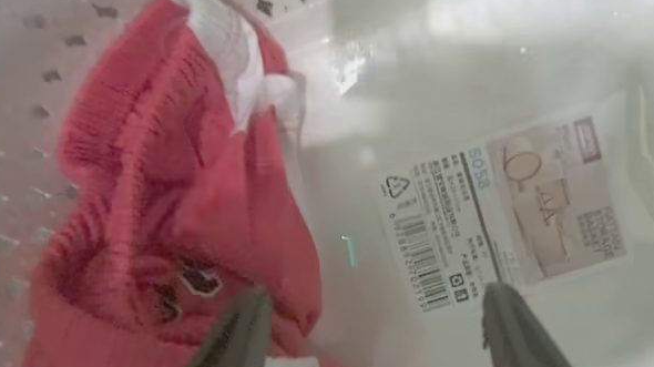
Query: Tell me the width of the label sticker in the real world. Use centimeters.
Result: 6.1 centimetres
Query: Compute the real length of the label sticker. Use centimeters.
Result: 9.0 centimetres
